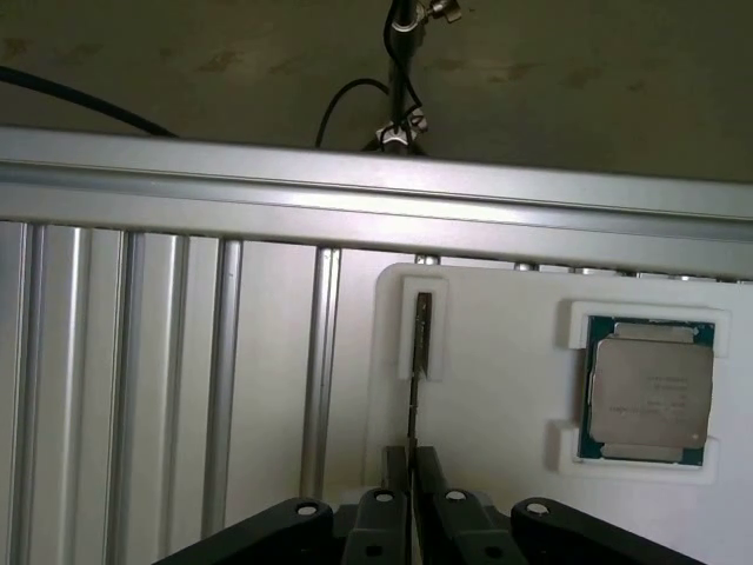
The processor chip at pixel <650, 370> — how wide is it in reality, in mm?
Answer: 44 millimetres
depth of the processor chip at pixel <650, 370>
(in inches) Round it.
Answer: 6 inches
